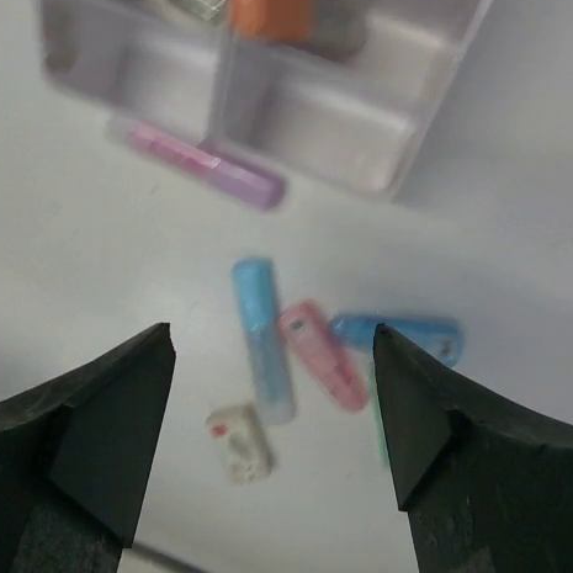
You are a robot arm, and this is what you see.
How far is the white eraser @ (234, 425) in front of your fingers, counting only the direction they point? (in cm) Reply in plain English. It's 5.4 cm.
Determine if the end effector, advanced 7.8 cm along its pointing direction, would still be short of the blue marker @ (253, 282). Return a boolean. true
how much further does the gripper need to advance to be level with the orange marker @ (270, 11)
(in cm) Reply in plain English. 11.5 cm in the pointing direction.
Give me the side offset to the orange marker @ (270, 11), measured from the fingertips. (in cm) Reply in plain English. Roughly 0.3 cm to the left.
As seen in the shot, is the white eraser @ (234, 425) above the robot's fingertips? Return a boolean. False.
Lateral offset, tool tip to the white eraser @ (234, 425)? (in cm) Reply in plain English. For the white eraser @ (234, 425): 3.3 cm to the left.
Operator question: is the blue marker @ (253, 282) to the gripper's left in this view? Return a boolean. true
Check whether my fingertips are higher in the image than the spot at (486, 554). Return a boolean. True.
